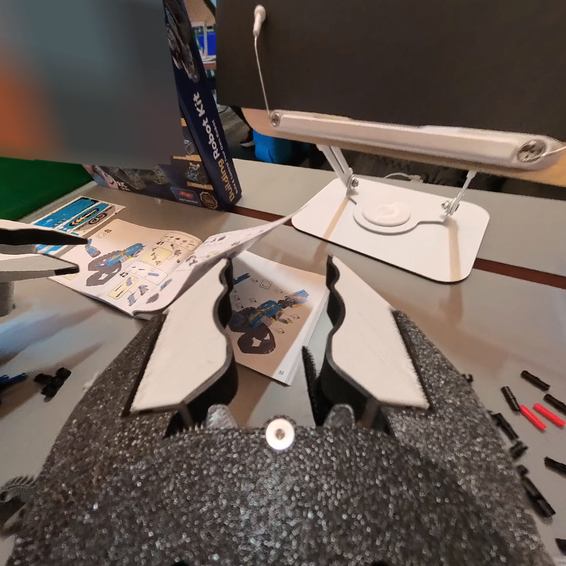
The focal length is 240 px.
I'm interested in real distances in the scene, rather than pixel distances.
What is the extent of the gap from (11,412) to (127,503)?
10.45 inches

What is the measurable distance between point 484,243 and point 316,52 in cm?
27.0

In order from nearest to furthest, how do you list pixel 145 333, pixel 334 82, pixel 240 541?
pixel 240 541 < pixel 145 333 < pixel 334 82

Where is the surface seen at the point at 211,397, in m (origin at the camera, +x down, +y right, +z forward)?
(0.033, -0.020, 0.068)

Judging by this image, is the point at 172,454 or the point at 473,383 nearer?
the point at 172,454

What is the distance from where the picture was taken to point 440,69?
15.7 centimetres

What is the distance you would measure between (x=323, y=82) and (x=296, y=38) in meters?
0.045

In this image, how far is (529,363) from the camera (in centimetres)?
19.1

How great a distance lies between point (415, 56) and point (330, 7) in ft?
0.263

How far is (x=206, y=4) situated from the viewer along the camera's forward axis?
1.334m

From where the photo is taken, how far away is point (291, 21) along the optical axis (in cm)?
20.0

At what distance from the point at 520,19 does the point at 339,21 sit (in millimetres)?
115

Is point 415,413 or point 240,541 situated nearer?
point 240,541

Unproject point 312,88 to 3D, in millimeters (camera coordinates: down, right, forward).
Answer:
(-170, 25, 208)

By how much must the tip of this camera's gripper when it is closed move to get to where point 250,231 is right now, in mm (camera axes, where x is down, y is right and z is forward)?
(-32, -29, 64)

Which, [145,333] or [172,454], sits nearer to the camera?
[172,454]

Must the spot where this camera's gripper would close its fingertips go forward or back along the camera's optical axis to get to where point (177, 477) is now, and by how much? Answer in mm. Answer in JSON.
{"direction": "back", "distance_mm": 107}

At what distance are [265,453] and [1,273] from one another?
246mm

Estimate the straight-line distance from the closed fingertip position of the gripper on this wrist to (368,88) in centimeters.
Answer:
15.4

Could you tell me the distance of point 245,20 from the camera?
0.223 metres

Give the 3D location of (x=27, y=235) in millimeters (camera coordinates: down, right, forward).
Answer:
(-43, -231, 215)

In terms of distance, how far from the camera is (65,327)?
0.839 feet

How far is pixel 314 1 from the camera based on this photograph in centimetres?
18.6

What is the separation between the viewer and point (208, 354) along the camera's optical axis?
0.244 feet

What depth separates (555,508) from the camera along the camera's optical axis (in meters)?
0.137

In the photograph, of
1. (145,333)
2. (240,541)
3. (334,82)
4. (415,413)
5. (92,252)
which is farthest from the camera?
(92,252)

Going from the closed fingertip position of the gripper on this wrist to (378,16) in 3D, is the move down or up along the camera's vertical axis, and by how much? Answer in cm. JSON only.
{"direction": "up", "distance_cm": 17.2}
